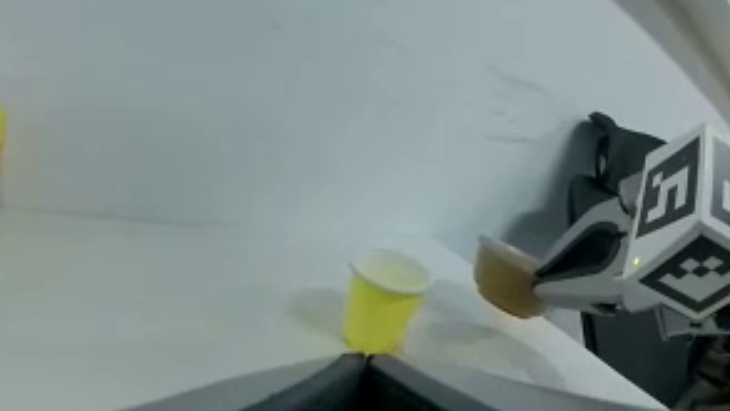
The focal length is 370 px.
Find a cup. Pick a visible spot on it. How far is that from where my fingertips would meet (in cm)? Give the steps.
Where the fingertips would meet: at (389, 347), depth ≈ 11.0 cm
Cup: at (389, 287), depth ≈ 28.6 cm
Ahead = object depth − fingertip depth = 28.6 − 11.0 = 17.6 cm
Right of the fingertips ≈ 1.2 cm
Down from the fingertips ≈ 3.5 cm
Distance = √(ahead² + right² + down²) = √(17.6² + 1.2² + 3.5²) = 18.0 cm
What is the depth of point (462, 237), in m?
0.682
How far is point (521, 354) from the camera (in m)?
0.343
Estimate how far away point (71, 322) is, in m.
0.234
